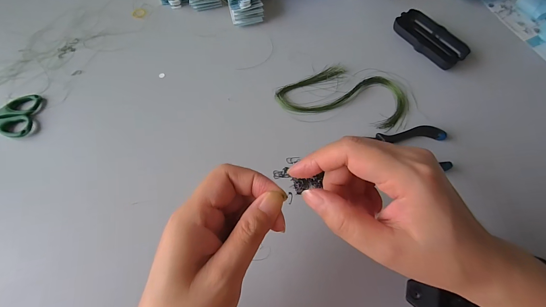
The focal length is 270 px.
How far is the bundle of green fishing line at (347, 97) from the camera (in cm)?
37.3
